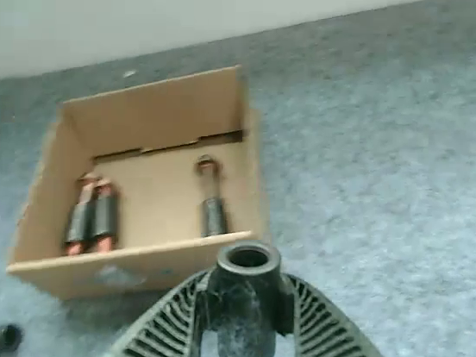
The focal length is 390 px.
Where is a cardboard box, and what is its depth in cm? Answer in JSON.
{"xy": [140, 135], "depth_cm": 32.7}
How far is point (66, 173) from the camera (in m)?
0.305
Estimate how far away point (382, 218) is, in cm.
26.2
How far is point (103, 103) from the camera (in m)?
0.311
